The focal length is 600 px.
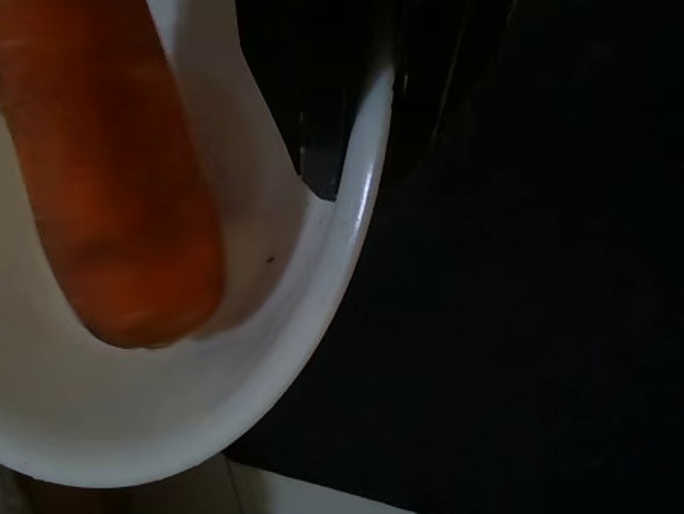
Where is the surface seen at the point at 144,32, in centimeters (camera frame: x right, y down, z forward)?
(-3.7, -4.2, 11.0)

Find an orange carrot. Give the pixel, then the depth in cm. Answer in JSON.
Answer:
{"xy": [89, 123], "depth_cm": 10.2}

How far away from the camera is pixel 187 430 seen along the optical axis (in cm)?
10.2

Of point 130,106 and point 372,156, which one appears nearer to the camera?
point 372,156

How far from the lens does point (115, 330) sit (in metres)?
0.11

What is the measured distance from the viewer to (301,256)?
4.50 inches

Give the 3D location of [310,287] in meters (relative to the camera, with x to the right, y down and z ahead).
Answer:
(-0.005, 0.005, 0.088)

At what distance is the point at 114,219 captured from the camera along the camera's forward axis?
103 mm

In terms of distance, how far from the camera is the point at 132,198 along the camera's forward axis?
10.4cm

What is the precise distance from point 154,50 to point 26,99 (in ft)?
0.08

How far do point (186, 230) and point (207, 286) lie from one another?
1.1 cm

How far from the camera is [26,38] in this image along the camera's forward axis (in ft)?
0.33

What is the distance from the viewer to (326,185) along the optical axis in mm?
84

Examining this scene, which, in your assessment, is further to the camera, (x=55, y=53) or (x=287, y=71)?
(x=55, y=53)

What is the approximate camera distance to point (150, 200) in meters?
0.11

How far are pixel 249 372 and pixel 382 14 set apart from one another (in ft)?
0.20
